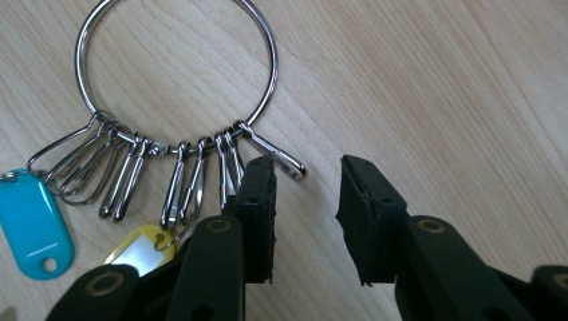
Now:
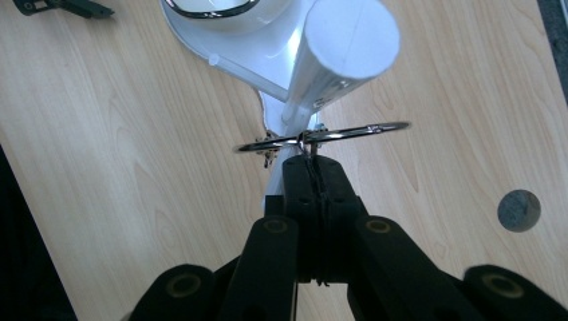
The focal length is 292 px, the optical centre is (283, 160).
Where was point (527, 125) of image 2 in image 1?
out of view
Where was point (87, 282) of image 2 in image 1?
out of view
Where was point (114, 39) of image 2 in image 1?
out of view
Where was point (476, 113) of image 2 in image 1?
out of view
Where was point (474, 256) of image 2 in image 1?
out of view
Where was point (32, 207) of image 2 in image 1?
out of view
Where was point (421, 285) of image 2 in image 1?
on the gripper
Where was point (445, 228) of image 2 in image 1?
out of view
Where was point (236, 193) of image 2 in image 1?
out of view
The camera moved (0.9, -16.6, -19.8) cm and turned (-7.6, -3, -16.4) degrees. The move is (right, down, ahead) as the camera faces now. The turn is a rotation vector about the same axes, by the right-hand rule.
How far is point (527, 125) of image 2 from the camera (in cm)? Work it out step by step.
Same point in image 1: out of view, so can't triangulate
Depth by eye ≈ 32.3 cm
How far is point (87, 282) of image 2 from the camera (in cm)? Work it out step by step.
Same point in image 1: out of view, so can't triangulate
Depth by eye ≈ 32.1 cm
